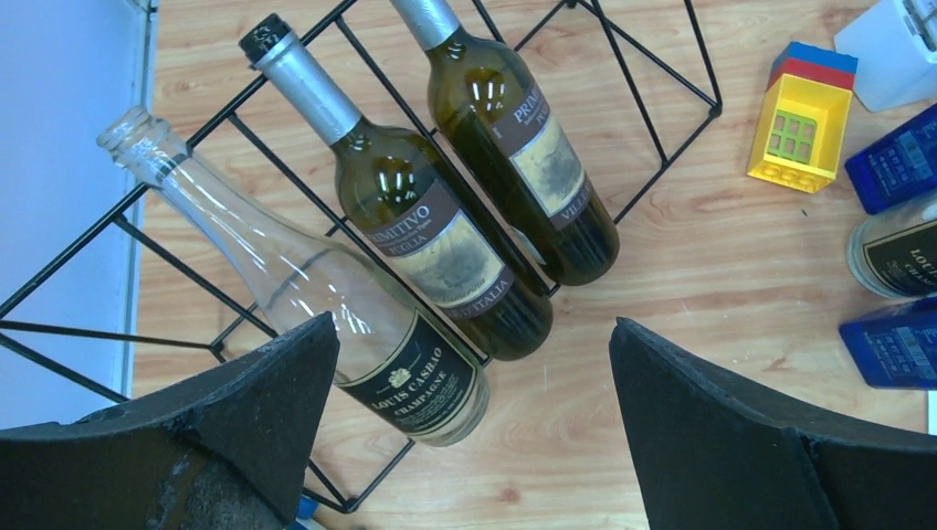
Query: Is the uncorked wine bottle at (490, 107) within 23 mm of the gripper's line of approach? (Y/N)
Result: N
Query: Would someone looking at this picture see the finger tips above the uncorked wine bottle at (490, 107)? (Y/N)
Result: N
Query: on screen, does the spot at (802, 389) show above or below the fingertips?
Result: Below
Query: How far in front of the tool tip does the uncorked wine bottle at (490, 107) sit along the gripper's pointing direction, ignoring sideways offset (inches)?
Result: Around 7.5 in
